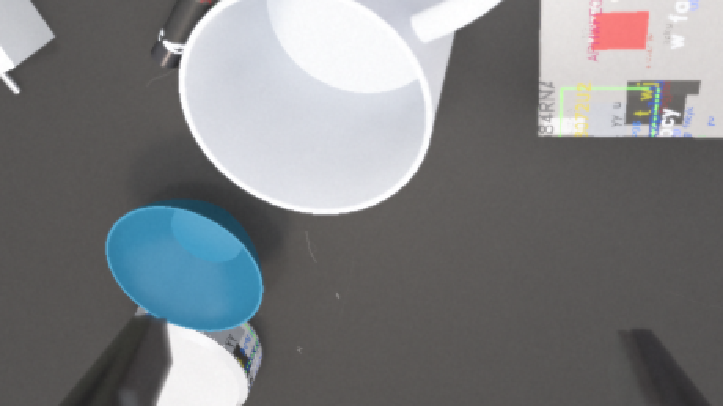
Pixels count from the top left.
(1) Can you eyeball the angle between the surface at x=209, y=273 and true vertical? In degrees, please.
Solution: 41
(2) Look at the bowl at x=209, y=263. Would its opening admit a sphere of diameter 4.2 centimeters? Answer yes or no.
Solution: Yes
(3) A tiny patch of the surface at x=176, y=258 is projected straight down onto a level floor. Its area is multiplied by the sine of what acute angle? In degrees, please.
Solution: 40
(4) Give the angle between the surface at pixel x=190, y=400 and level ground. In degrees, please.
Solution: 0
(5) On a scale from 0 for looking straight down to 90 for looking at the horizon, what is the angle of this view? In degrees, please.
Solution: 39
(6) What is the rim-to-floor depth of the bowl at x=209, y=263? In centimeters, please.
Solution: 3.3
